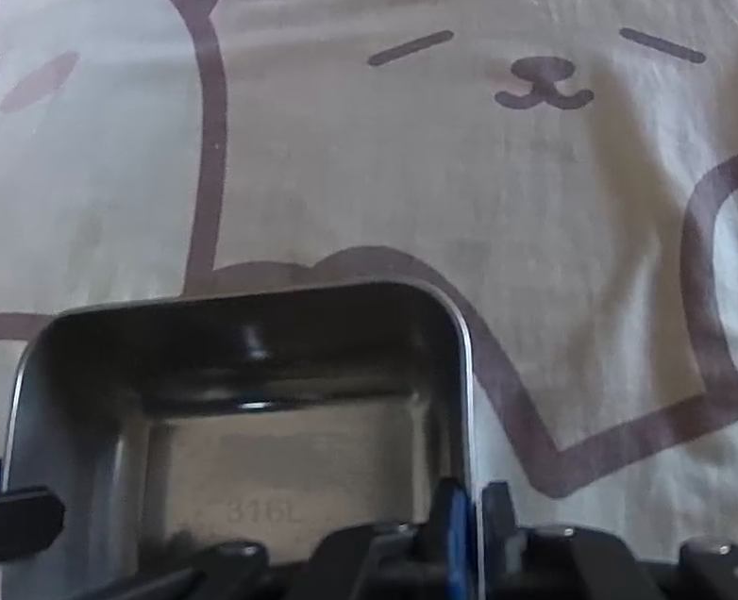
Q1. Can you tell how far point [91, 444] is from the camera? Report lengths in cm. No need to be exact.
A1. 20 centimetres from the camera.

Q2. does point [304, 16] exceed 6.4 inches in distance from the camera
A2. Yep.

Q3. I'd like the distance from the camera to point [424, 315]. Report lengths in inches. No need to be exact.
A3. Roughly 7 inches from the viewpoint.

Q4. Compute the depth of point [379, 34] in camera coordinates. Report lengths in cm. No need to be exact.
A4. Approximately 28 centimetres.

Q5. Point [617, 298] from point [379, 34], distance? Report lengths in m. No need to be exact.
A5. It's about 0.15 metres.

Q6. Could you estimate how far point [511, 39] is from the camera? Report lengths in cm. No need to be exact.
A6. I'd estimate 27 centimetres.

